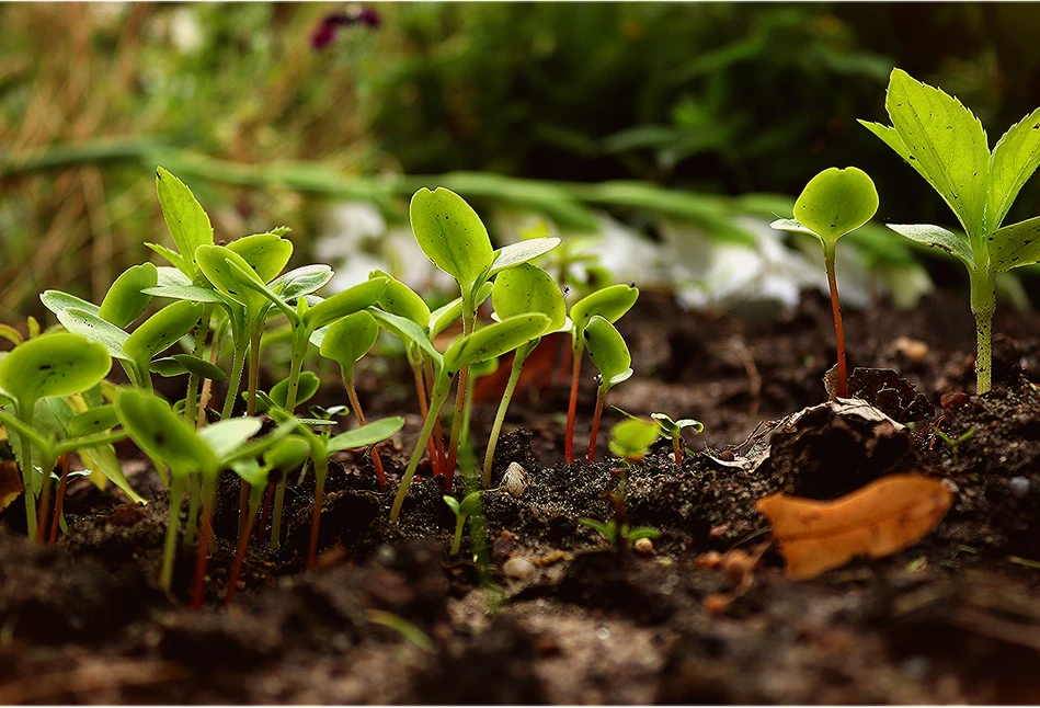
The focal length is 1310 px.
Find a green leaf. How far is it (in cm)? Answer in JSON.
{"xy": [944, 146], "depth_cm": 23.8}
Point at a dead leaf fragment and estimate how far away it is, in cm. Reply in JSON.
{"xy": [854, 523], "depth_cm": 21.1}
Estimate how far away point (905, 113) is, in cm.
23.6
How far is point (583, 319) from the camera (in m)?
0.255
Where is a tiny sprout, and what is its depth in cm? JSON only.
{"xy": [829, 225], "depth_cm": 24.0}
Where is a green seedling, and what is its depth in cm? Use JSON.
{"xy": [464, 264], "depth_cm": 24.1}
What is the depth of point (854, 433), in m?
0.231
